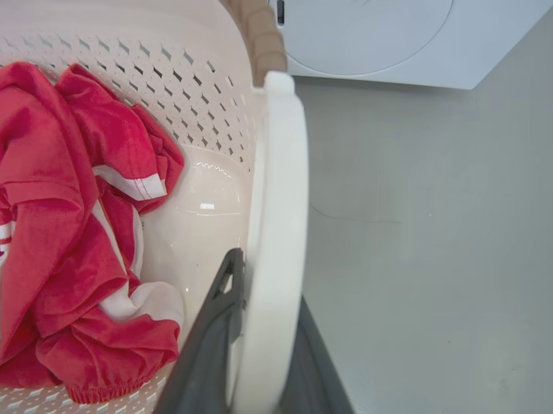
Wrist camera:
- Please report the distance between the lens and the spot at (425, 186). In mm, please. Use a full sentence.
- Judging by eye, the spot at (425, 186) is 211 millimetres from the camera.
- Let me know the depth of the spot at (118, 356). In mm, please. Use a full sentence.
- In this image, the depth of the spot at (118, 356) is roughly 155 millimetres.
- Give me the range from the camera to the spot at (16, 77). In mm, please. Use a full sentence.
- The spot at (16, 77) has a depth from the camera of 144 millimetres.
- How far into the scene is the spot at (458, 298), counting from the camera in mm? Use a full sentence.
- From where the picture was taken, the spot at (458, 298) is about 199 millimetres away.
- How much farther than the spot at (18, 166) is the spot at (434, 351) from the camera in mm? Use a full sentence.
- Measured from the camera, the spot at (434, 351) sits behind the spot at (18, 166) by 59 millimetres.
